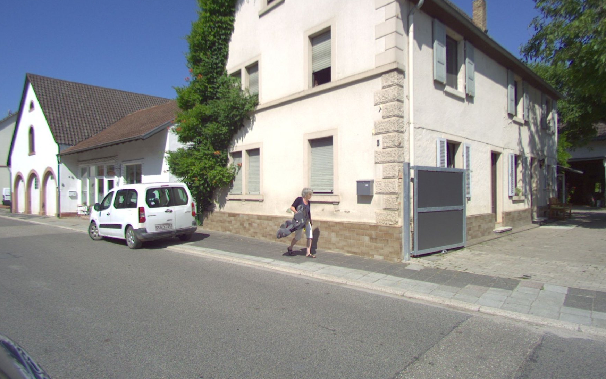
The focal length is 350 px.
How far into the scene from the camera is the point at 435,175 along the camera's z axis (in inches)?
295

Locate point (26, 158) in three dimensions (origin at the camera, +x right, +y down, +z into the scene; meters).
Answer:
(-20.78, -2.27, 25.64)

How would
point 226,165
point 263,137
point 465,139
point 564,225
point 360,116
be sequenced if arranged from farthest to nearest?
point 564,225
point 226,165
point 263,137
point 465,139
point 360,116

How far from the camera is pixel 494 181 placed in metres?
11.0

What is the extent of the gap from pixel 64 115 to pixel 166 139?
1297 cm

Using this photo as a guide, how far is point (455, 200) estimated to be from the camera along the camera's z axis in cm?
794

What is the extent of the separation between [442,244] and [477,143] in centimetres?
393

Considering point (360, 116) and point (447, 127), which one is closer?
point (360, 116)

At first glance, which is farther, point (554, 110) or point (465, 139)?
point (554, 110)

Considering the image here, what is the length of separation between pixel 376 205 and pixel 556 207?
39.8 feet

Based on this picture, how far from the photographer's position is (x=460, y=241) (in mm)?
8131

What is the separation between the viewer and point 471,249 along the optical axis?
8105 mm

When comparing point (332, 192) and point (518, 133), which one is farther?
point (518, 133)

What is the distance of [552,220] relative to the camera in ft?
48.3

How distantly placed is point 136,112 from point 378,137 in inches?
1023

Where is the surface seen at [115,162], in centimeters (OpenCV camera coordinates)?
(-1038, -145, 1894)

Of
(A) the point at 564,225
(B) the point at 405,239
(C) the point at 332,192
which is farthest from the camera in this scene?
(A) the point at 564,225

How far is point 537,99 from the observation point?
14330mm

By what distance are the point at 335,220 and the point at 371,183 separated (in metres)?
1.42

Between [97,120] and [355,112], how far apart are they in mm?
23666

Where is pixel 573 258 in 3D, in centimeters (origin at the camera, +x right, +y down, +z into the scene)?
(536, 134, 699)

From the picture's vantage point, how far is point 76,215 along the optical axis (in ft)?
72.7

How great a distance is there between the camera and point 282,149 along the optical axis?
9.77 m
